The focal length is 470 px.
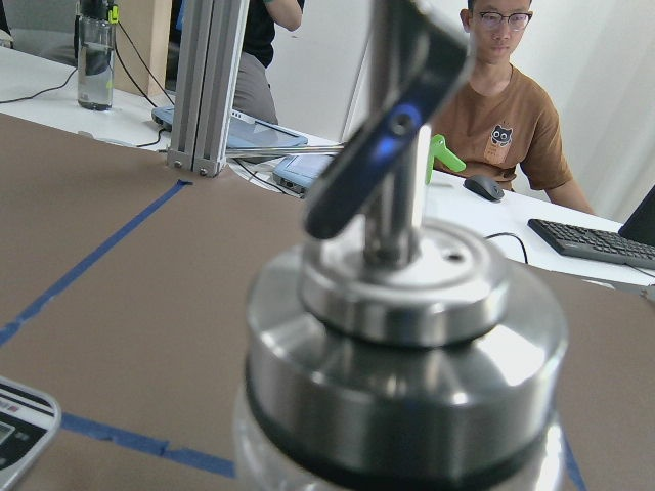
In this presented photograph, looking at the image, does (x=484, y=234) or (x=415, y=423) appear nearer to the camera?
(x=415, y=423)

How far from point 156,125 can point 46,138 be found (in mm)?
466

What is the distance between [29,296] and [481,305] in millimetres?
337

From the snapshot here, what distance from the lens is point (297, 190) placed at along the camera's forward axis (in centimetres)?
88.9

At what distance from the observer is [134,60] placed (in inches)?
44.67

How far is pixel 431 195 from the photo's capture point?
1.071 metres

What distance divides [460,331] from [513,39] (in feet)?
4.270

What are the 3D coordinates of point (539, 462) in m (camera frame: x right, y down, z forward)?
(0.062, 0.065, 0.140)

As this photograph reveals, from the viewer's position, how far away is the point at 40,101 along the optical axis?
0.982m

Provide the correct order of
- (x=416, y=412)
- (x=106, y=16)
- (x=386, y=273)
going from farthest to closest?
(x=106, y=16) > (x=386, y=273) > (x=416, y=412)

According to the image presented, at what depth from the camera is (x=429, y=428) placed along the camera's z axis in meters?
0.115

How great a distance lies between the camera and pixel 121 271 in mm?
395

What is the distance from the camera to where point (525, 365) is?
0.414 ft

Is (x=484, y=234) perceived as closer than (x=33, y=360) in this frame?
No

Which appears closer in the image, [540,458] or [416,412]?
[416,412]

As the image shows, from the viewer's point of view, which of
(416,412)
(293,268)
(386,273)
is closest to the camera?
(416,412)

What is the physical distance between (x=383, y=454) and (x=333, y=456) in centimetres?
1.4

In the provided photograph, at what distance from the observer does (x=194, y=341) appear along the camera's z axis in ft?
1.139

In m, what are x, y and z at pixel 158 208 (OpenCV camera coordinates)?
(-0.181, -0.038, 0.503)

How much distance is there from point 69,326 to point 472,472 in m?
0.298

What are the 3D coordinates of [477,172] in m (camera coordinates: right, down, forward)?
(0.459, -0.221, 1.462)

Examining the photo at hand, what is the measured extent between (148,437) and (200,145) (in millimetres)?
387

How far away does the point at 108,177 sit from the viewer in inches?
21.10
